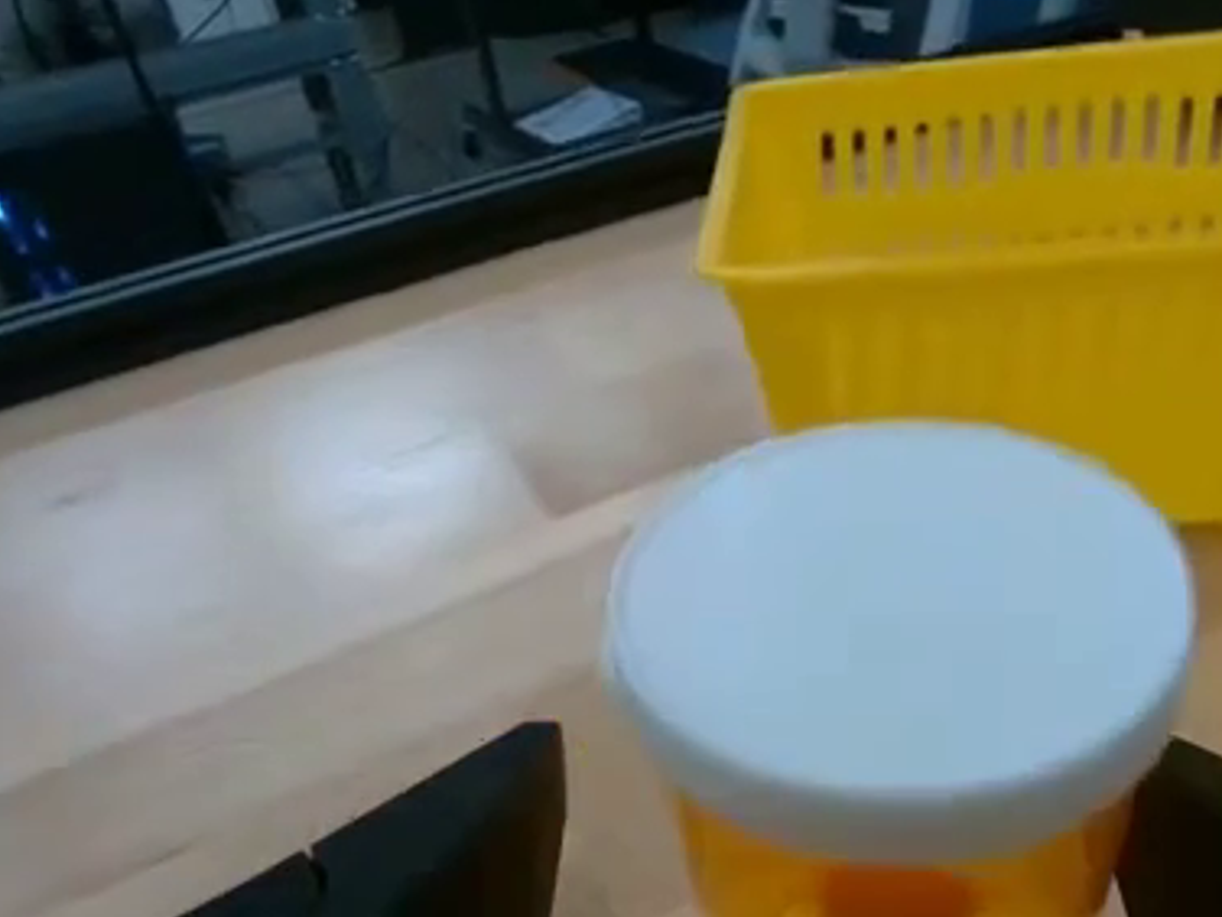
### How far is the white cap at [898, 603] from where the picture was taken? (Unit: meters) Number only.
0.075

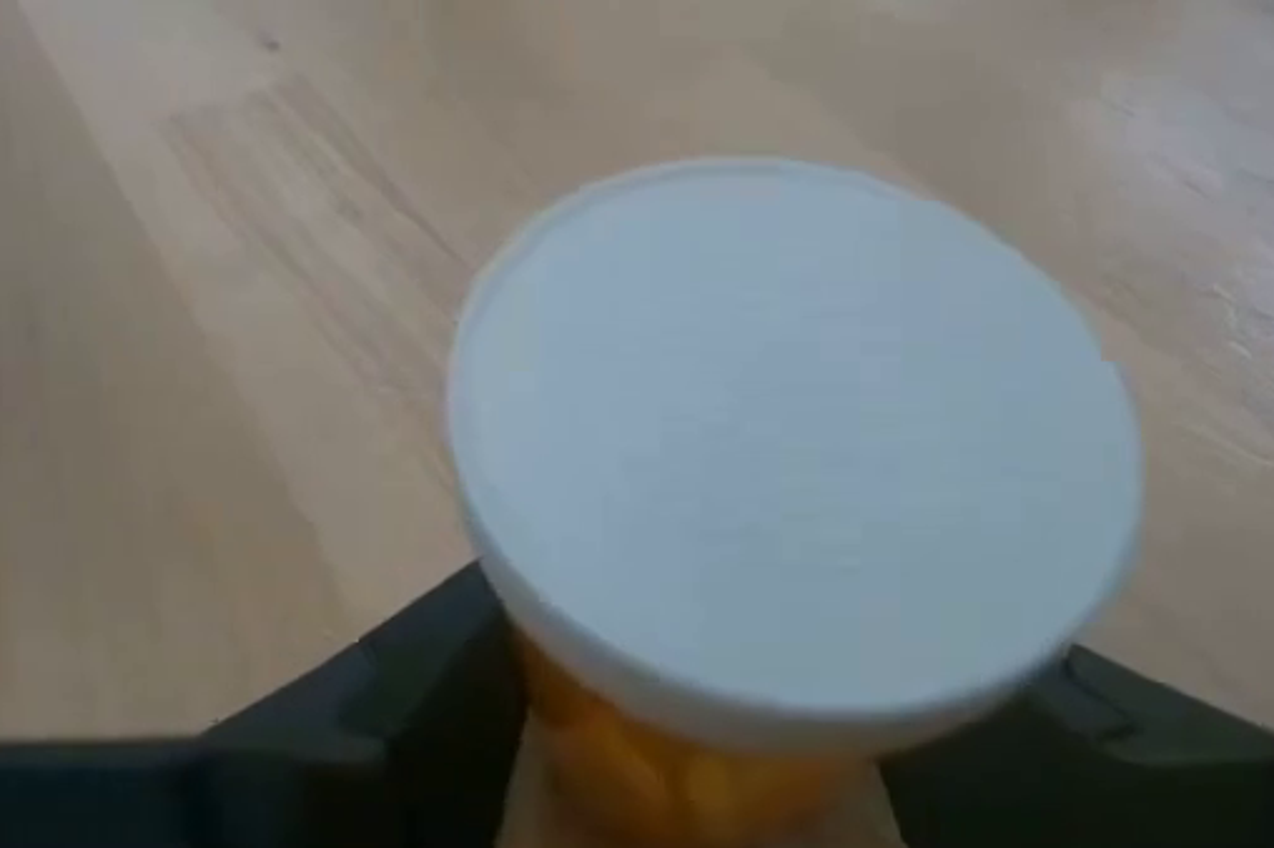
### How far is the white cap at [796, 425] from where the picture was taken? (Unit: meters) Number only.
0.053

